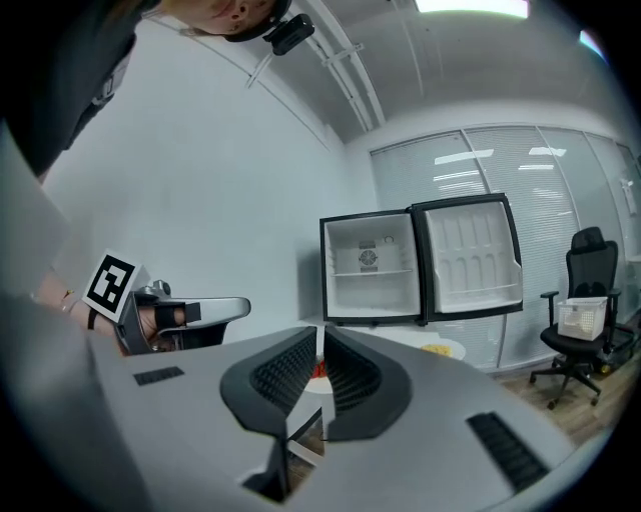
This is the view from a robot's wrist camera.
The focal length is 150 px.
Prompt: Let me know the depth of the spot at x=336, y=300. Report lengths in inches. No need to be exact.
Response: Estimated at 29 in.

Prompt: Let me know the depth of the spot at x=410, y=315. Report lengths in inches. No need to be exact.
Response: Estimated at 21 in.

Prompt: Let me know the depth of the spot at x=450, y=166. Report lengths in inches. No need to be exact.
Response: Estimated at 43 in.

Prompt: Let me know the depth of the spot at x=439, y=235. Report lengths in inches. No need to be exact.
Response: Estimated at 19 in.

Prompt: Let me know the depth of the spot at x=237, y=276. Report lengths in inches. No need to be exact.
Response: Estimated at 20 in.

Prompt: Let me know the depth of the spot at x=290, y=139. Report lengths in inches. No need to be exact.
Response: Estimated at 34 in.

